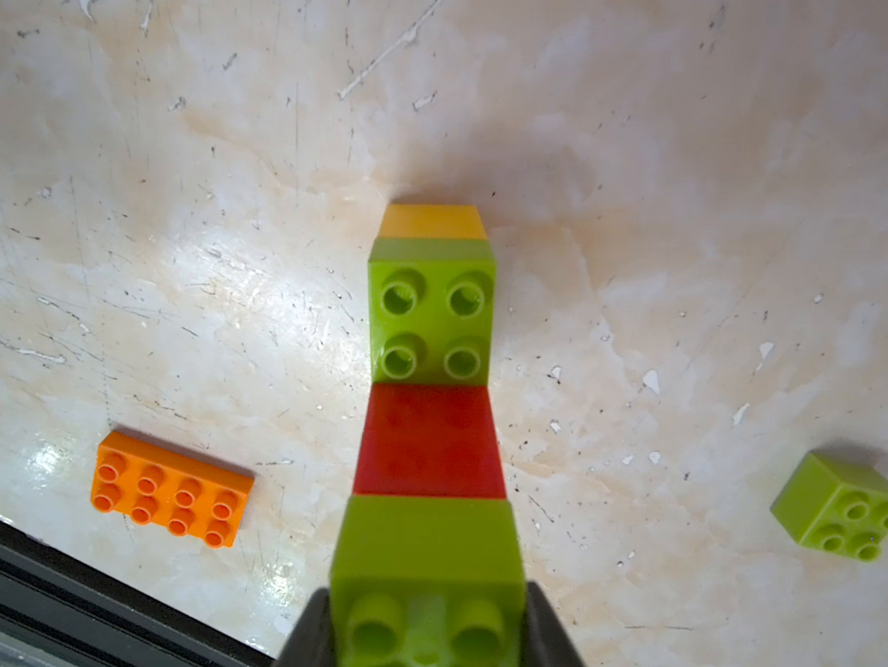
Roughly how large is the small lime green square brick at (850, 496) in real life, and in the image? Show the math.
Actual size ≈ 3.9 cm
Opposite edges: (815, 548), (869, 468)
Size in the image = √((869 - 815)² + (548 - 468)²) = 97 px
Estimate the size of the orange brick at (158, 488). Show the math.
Actual size ≈ 6.2 cm
Opposite edges: (96, 467), (241, 516)
Size in the image = √((241 - 96)² + (516 - 467)²) = 153 px
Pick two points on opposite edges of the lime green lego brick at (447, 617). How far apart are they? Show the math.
Actual size ≈ 3.1 cm
Opposite edges: (332, 614), (522, 620)
Size in the image = √((522 - 332)² + (620 - 614)²) = 190 px
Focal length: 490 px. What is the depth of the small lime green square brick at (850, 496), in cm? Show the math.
Depth = focal length · actual size / size in the image = 490 · 3.9 / 97 = 19.7 cm
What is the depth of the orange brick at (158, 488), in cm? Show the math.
Depth = focal length · actual size / size in the image = 490 · 6.2 / 153 = 19.9 cm
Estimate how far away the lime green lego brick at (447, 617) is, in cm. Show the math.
Depth = focal length · actual size / size in the image = 490 · 3.1 / 190 = 8.0 cm
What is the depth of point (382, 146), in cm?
16.6
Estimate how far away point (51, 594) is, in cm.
25.0
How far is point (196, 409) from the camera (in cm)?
20.7
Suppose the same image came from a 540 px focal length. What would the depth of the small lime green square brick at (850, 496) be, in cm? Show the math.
Depth = focal length · actual size / size in the image = 540 · 3.9 / 97 = 21.7 cm
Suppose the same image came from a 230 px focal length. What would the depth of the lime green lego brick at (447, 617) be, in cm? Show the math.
Depth = focal length · actual size / size in the image = 230 · 3.1 / 190 = 3.8 cm
